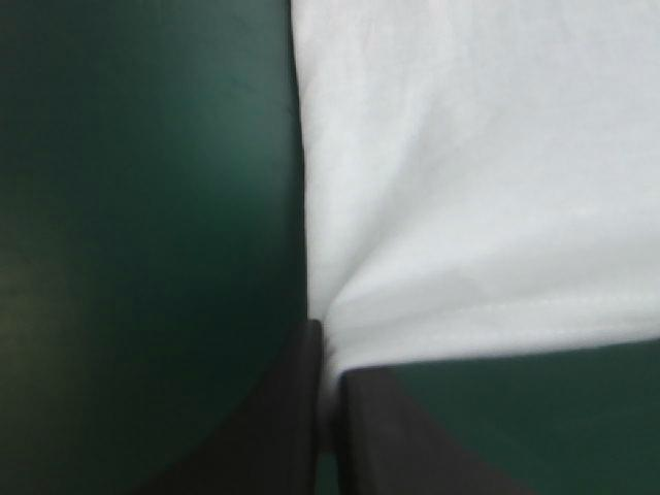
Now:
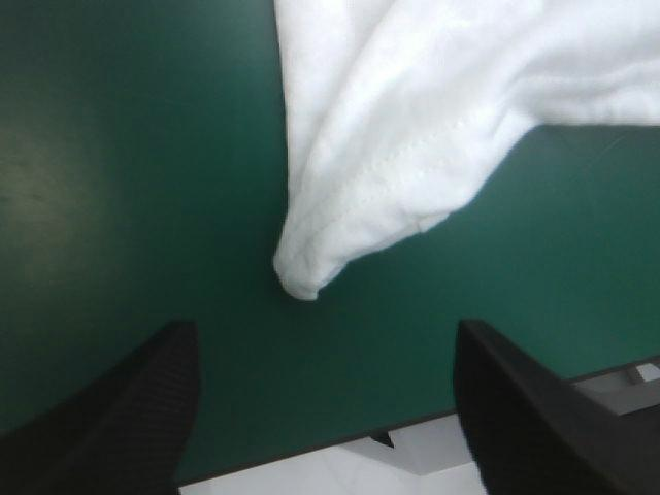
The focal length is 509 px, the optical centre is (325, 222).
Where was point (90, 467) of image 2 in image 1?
on the gripper
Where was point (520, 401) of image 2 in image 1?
on the gripper
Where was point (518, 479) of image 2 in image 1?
on the gripper
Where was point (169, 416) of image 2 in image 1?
on the gripper
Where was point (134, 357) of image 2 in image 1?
on the gripper
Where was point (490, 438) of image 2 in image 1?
on the gripper
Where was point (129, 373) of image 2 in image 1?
on the gripper
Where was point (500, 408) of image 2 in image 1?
on the gripper
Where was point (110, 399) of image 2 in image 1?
on the gripper
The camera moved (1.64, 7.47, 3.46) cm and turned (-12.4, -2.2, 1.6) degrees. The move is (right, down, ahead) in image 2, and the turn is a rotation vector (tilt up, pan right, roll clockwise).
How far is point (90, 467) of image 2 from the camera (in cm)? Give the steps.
Match in image 1: it moves with the camera, so can't triangulate
Estimated depth ≈ 6.9 cm
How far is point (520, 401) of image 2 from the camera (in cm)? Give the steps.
Match in image 1: it moves with the camera, so can't triangulate
Estimated depth ≈ 8.6 cm
